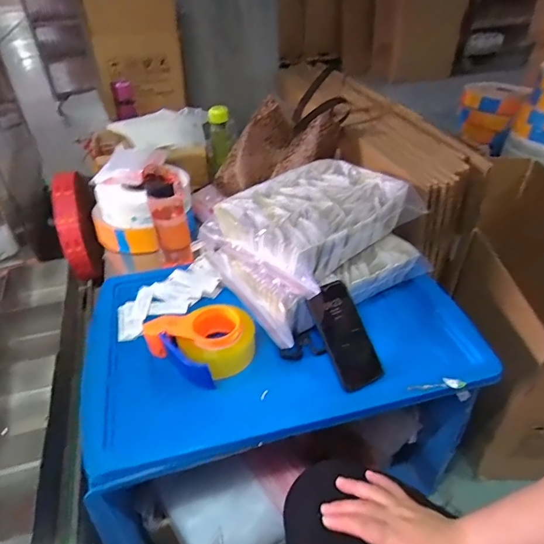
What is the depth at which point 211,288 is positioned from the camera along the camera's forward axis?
84.8 centimetres

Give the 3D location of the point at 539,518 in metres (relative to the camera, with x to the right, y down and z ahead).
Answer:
(0.257, 0.237, 0.402)

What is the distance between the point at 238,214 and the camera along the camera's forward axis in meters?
0.701

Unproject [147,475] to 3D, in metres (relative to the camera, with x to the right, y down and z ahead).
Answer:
(-0.164, 0.268, 0.550)

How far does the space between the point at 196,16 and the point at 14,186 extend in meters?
0.959

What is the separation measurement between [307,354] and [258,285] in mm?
144

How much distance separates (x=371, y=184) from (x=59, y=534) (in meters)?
0.739

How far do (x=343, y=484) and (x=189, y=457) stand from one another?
210mm

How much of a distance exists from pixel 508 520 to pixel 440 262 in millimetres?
728

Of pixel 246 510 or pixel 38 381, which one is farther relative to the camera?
pixel 38 381

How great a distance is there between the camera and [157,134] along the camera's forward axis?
4.064 ft

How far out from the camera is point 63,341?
0.839 meters

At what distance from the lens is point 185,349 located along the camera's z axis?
66.7 cm

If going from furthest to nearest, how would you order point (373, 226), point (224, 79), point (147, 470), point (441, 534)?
point (224, 79) > point (373, 226) > point (147, 470) > point (441, 534)

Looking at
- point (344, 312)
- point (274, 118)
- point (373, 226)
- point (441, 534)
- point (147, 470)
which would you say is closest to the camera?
point (441, 534)

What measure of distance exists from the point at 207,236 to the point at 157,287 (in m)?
0.167

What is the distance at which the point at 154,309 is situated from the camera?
0.811m

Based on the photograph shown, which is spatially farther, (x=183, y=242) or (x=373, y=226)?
(x=183, y=242)

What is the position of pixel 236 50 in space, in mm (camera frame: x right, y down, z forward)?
(-135, -848, 1601)

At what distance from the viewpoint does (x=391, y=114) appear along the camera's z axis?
1.189 m

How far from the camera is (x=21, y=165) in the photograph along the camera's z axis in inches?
62.56

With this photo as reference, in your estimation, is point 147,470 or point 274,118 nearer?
point 147,470

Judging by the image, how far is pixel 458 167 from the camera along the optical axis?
0.867 m
